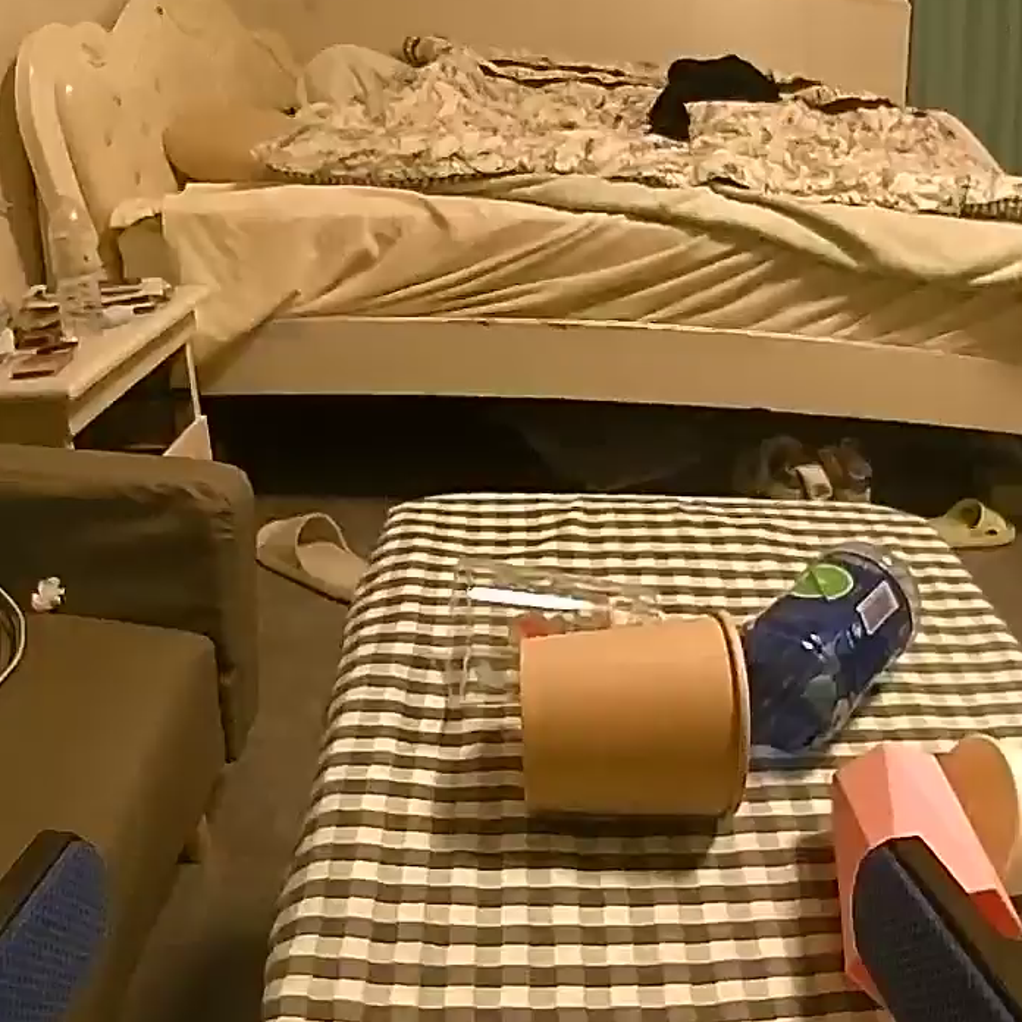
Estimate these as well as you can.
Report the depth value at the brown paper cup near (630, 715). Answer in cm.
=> 33.7
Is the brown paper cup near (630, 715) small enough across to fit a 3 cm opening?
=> no
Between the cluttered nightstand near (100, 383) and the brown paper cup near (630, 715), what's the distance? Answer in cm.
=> 99.9
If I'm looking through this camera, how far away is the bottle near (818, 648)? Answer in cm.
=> 38.8
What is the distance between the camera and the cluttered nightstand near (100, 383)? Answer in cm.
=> 110.3
